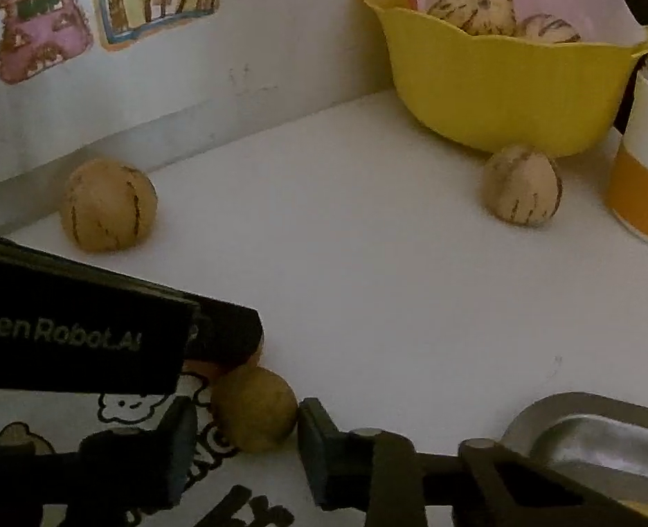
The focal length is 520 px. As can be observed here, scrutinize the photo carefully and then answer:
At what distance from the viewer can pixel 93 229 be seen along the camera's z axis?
0.697 ft

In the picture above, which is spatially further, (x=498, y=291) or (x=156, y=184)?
(x=156, y=184)

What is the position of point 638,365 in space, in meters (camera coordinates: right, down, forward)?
(0.146, 0.044, 0.203)

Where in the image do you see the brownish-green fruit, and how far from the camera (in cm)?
(255, 407), 14.9 cm

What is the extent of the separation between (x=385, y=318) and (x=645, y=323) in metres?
0.140

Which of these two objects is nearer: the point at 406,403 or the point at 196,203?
the point at 406,403

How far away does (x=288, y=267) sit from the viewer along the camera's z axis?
23.2cm

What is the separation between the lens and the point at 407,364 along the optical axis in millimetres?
195

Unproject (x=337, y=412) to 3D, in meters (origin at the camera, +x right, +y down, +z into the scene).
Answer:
(0.005, 0.051, 0.175)

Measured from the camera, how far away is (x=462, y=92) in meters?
0.292

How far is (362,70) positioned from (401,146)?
9.4cm

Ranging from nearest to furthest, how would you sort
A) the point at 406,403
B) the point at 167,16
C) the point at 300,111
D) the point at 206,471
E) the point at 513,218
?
1. the point at 206,471
2. the point at 406,403
3. the point at 167,16
4. the point at 513,218
5. the point at 300,111

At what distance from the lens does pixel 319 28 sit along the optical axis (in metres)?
0.338

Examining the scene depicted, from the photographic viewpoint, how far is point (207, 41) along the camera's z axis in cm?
27.0

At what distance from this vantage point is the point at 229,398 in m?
0.152

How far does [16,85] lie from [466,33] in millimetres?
226

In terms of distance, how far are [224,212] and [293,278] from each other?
0.061 meters

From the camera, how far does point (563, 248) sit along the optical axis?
0.265 metres
